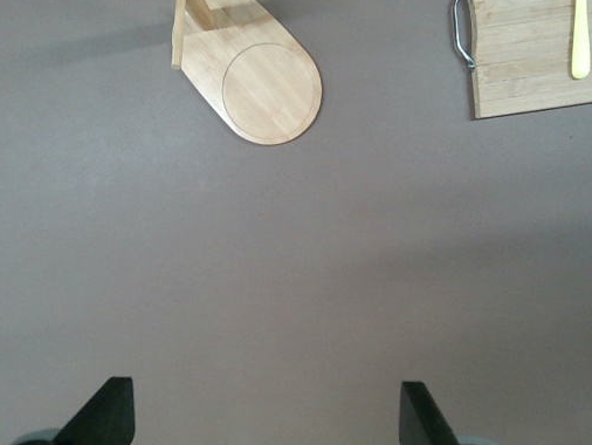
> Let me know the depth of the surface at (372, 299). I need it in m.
0.637 meters.
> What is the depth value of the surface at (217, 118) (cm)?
60.4 centimeters.
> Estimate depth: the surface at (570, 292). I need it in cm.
63.8 centimeters.
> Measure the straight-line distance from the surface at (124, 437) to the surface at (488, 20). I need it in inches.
24.2 inches.
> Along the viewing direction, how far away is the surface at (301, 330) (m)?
0.642 meters.
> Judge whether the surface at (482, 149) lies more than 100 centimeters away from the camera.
No.
